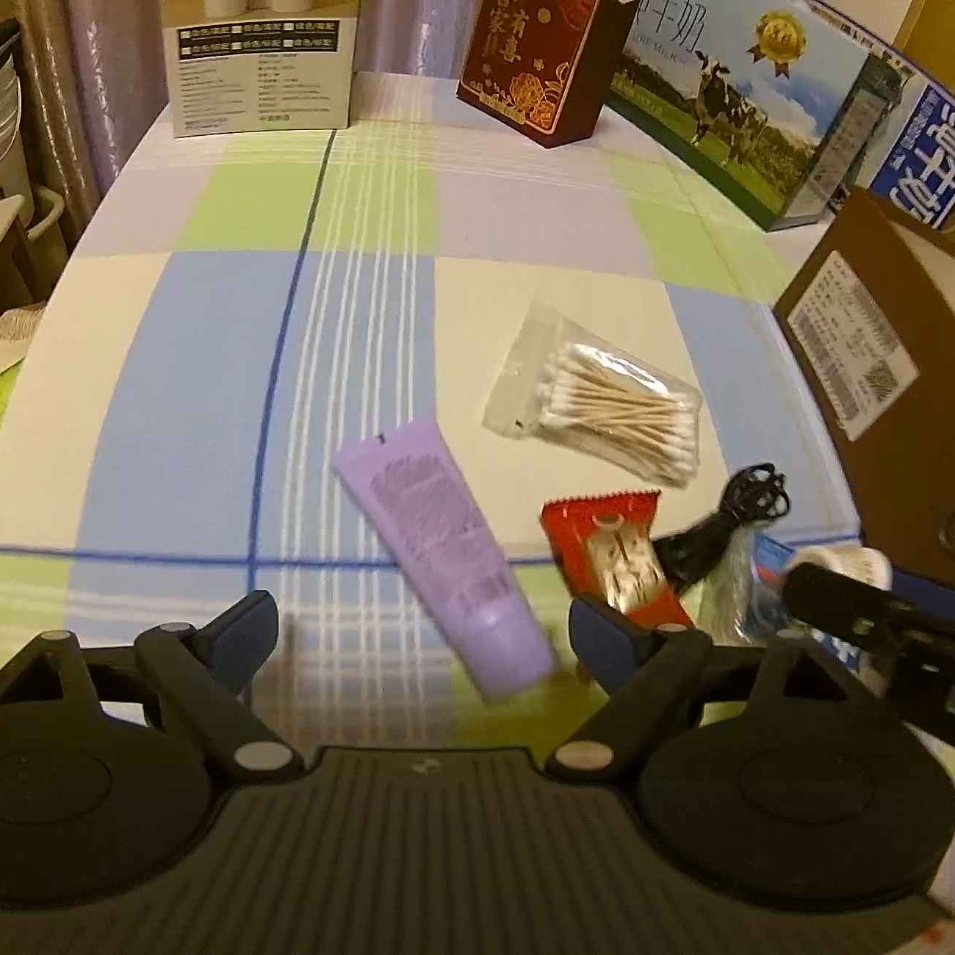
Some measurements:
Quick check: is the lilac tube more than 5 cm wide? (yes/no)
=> no
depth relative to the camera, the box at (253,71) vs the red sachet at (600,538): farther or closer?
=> farther
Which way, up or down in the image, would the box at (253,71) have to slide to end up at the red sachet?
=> down
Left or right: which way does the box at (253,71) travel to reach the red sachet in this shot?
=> right
